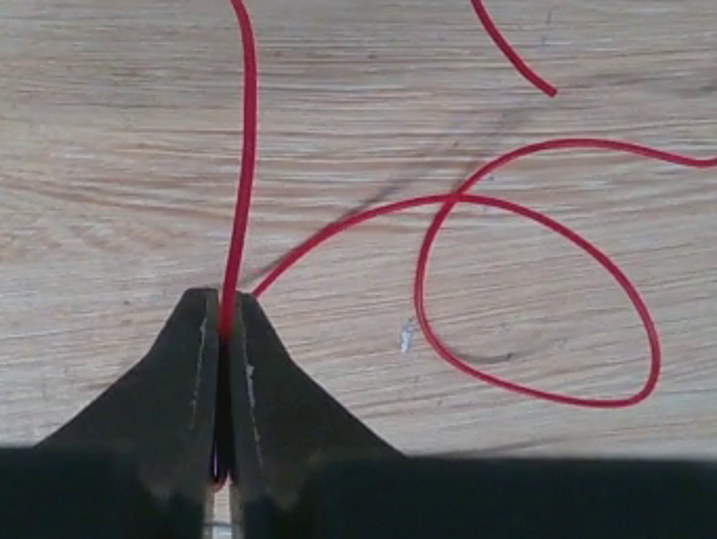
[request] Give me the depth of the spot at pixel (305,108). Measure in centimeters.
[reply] From where the picture was taken, the spot at pixel (305,108) is about 19.1 cm away.
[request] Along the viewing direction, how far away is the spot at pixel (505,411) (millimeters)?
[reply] The spot at pixel (505,411) is at a depth of 243 mm.
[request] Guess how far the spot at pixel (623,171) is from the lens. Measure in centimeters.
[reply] From where the picture was taken, the spot at pixel (623,171) is about 22.8 cm away.
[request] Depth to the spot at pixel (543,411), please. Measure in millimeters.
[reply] Measured from the camera, the spot at pixel (543,411) is 248 mm away.
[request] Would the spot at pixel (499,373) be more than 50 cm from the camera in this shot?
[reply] no
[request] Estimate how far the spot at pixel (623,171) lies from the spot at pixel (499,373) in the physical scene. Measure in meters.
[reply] The actual distance between the spot at pixel (499,373) and the spot at pixel (623,171) is close to 0.064 m.
